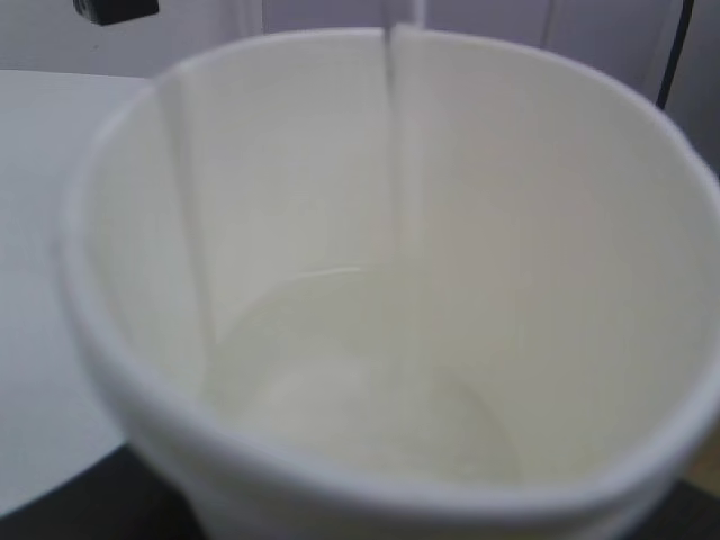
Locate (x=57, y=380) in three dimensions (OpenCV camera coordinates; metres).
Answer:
(-0.136, 0.058, 0.252)

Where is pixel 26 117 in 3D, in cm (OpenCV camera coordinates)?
(-29.3, -11.8, 49.0)

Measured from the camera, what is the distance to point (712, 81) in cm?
76.6

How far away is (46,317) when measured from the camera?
0.285 m

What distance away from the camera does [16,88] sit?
546 millimetres

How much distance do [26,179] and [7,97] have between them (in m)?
0.182

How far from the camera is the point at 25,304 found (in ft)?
0.959

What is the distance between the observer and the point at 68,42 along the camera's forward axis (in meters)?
0.649

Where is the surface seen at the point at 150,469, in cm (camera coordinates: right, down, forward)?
(-2.9, 3.0, 7.7)

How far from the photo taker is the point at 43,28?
24.95 inches

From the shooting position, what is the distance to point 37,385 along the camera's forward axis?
24.9cm

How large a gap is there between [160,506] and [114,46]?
0.721 m

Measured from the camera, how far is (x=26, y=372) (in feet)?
0.834

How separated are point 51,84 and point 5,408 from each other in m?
0.425

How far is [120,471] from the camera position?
3.01 inches
